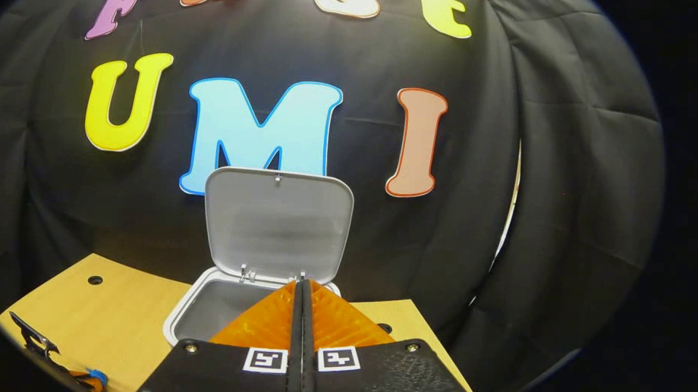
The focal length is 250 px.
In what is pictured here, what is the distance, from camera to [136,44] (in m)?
0.335

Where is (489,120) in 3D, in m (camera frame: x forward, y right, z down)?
(0.585, 0.416, -0.229)

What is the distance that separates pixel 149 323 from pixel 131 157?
0.481 m

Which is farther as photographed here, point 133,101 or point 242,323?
point 133,101

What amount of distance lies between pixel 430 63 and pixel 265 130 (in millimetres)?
463

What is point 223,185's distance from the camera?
0.264m

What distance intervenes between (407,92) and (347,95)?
0.147m

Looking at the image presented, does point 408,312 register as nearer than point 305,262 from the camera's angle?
No

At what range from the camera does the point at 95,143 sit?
363mm

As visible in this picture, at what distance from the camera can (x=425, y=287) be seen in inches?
27.74

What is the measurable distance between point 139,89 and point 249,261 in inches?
21.36

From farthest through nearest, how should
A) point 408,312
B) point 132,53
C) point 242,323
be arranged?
point 408,312 > point 132,53 > point 242,323

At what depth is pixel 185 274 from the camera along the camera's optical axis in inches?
21.38

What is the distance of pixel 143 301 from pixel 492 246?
1.025 metres

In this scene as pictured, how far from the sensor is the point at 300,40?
0.448 metres

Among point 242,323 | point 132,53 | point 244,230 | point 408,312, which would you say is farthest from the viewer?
point 408,312

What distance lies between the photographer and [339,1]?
44.9 cm

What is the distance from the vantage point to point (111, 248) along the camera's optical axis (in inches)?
18.45

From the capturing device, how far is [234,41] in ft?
1.353

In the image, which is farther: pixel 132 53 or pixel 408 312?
pixel 408 312

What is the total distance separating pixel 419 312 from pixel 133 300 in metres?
0.823

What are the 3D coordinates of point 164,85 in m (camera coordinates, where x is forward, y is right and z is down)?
(0.393, -0.421, -0.295)

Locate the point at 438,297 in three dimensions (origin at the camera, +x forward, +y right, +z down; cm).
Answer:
(71.0, 31.0, 38.0)
